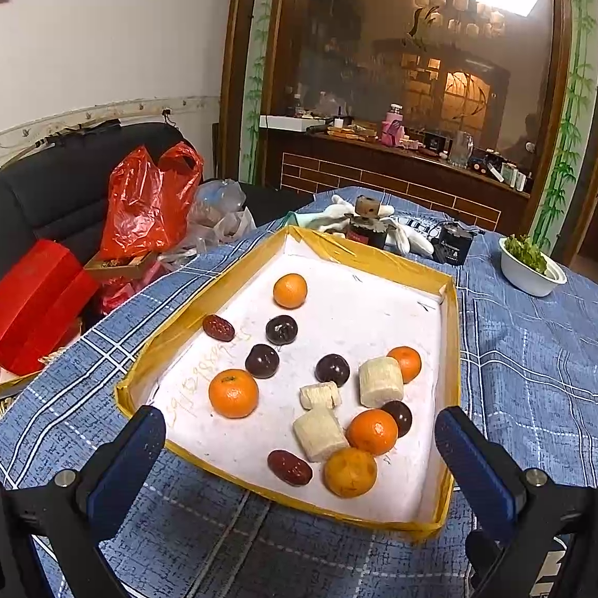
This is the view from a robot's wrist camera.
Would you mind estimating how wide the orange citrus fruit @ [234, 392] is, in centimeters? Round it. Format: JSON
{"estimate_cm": 4}

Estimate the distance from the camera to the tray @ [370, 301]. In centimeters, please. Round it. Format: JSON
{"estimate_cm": 37}

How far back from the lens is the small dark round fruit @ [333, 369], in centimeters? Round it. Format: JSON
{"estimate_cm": 26}

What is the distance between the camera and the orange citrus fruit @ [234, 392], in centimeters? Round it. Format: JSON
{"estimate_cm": 21}

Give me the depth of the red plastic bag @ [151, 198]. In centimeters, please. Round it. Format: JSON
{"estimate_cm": 75}

